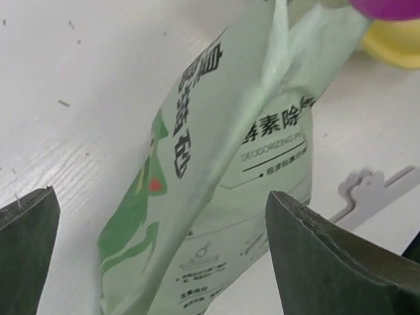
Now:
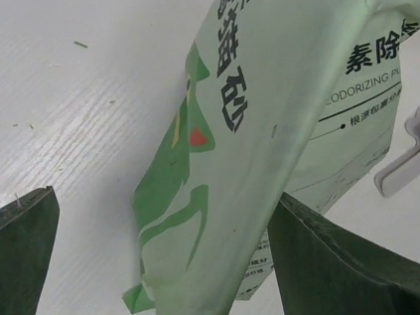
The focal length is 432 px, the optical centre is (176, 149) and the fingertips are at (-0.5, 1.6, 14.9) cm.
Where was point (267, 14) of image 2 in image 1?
[208, 91]
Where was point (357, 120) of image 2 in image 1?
[272, 171]
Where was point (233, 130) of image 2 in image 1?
[180, 177]
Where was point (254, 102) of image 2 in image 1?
[194, 156]
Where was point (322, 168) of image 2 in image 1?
[247, 208]
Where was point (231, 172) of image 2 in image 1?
[174, 209]
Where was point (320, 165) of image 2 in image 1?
[245, 206]
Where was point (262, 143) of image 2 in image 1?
[191, 183]
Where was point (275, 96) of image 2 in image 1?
[204, 150]
